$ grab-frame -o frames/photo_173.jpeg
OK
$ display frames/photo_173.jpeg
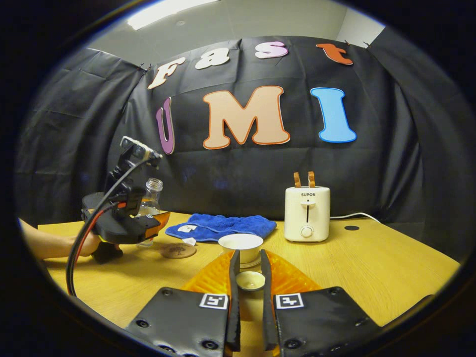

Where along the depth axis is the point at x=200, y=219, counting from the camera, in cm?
62.9 centimetres

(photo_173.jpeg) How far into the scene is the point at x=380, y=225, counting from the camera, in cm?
38.2 centimetres

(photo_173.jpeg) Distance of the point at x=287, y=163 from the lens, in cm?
61.7 centimetres

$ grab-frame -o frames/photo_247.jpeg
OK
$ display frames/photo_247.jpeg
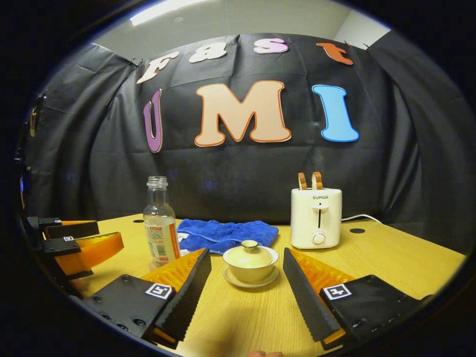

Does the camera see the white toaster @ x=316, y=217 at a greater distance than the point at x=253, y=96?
No

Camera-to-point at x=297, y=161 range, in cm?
55.8 centimetres

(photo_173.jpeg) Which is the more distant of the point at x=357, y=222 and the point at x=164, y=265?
The point at x=357, y=222

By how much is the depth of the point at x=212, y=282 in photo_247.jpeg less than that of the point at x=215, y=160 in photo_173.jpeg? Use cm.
48.2 centimetres

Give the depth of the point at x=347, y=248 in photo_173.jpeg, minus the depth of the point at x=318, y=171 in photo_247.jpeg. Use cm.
-24.7 centimetres

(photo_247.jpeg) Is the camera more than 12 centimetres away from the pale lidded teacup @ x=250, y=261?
Yes

